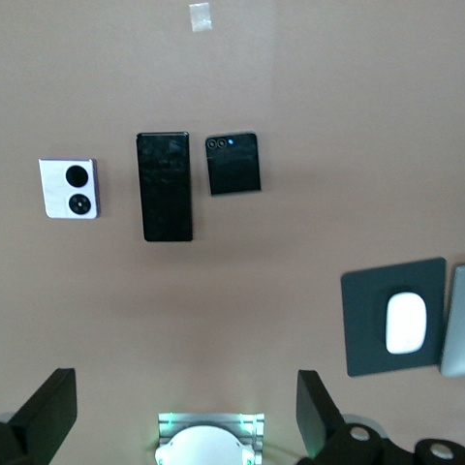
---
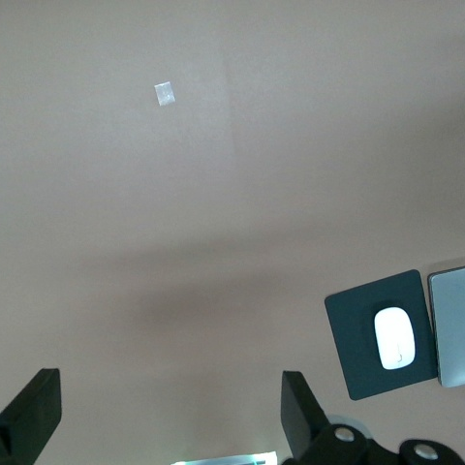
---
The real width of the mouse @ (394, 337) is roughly 58 millimetres.
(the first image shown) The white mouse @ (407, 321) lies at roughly 595 millimetres from the camera.
